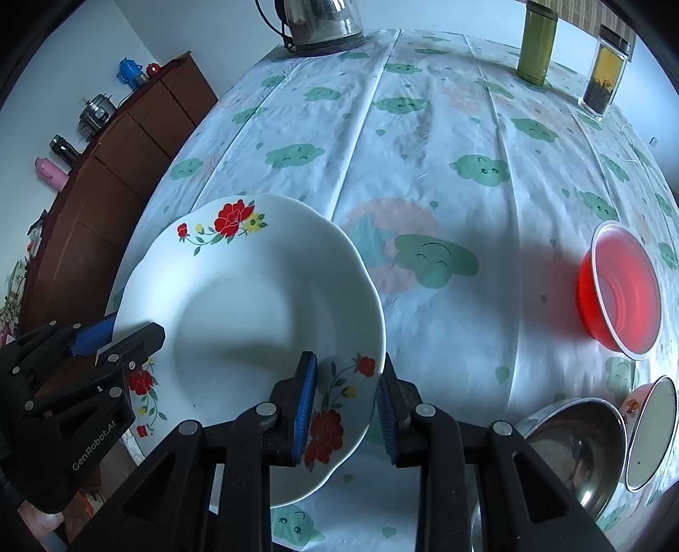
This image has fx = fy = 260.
I need to know: is the surface at (225,448) nearer the camera than the surface at (452,99) is?
yes
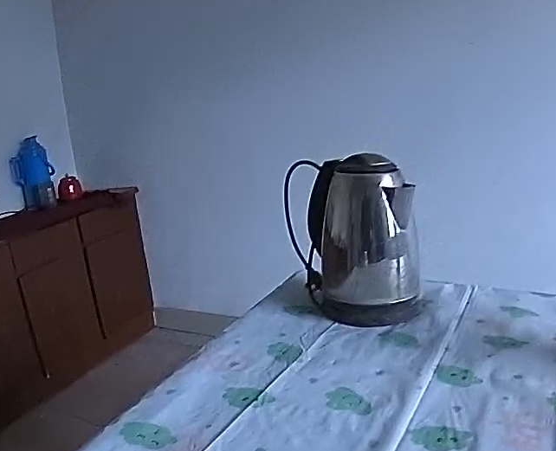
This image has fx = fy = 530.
I need to know: is the surface at (235,374) nearer the camera than the surface at (510,22) is?
yes
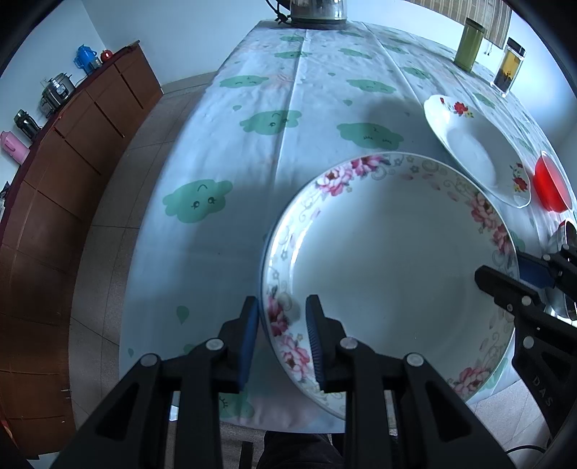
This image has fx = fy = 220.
I need to know: is the surface at (371,367) nearer the camera than the surface at (146,110) is?
yes
